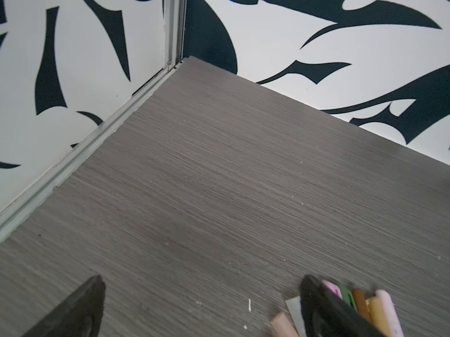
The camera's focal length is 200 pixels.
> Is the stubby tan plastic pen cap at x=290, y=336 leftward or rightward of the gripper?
right
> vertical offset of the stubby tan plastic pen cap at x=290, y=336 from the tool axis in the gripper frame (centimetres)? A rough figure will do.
12 cm down
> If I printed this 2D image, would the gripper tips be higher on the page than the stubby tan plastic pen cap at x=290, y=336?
yes
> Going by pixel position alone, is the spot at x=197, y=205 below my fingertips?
no
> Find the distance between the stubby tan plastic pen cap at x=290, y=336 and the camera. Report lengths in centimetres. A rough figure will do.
approximately 18 cm
